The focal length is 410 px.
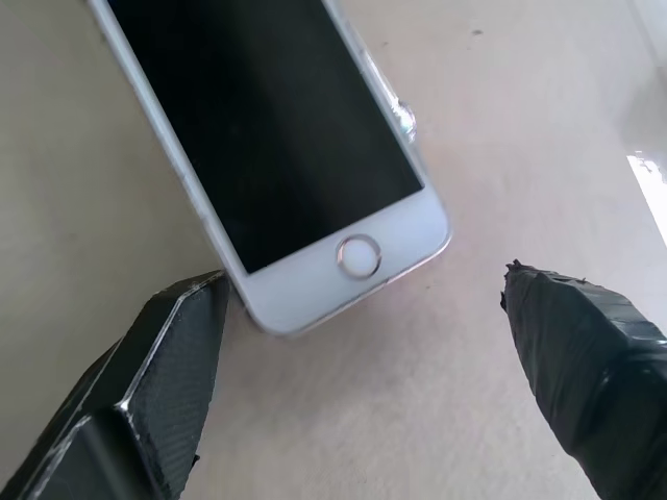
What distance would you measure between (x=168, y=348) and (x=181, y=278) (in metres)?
0.04

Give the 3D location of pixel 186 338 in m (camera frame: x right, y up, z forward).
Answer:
(-0.025, -0.016, 0.073)

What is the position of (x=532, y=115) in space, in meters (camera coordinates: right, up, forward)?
(0.078, 0.051, 0.155)

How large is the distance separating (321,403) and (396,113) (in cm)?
7.9

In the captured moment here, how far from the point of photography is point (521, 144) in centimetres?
15.0

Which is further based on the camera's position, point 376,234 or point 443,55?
point 443,55

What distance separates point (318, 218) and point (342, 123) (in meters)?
0.03

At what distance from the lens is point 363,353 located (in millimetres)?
111

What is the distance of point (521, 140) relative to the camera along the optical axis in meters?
0.15

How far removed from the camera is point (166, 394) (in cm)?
6.5

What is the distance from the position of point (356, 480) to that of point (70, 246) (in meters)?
0.09

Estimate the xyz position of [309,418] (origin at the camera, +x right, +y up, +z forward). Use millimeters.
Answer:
(-5, -42, 103)

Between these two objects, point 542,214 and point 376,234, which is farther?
point 542,214

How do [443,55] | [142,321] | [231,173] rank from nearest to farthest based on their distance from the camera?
[142,321]
[231,173]
[443,55]

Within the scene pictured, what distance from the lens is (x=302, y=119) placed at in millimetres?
103

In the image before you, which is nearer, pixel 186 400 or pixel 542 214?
pixel 186 400

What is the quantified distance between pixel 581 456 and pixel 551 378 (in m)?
0.01

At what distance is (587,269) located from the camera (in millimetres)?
147

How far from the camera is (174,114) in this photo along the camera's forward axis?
0.298 feet

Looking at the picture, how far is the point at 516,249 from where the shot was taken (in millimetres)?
137

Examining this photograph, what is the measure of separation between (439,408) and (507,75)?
0.405ft

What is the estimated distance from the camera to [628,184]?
0.17m

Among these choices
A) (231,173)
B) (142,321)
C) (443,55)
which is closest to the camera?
(142,321)
